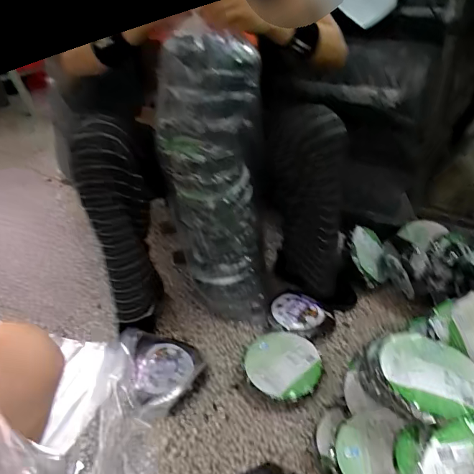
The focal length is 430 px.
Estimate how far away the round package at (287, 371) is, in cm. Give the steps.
Edge pixels: (243, 365), (322, 365)
True span ≈ 17.0 cm
Span in pixels = 322 − 243 = 79 px
Depth = focal length × true span / span in pixels = 430 × 17.0 / 79 = 92.5 cm
